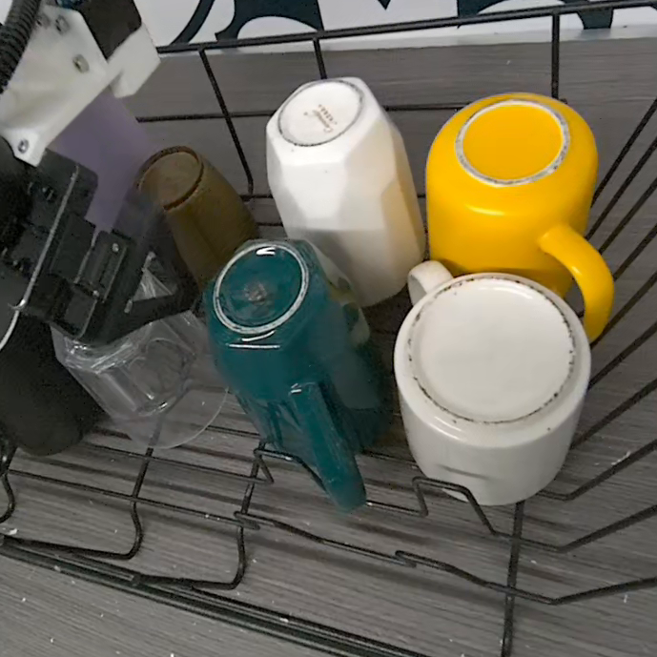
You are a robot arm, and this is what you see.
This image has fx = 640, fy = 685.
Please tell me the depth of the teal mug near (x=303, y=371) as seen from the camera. 29.5 cm
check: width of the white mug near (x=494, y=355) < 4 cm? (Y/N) N
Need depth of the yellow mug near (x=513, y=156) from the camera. 30.3 cm
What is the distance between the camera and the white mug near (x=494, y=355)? 28.0 cm
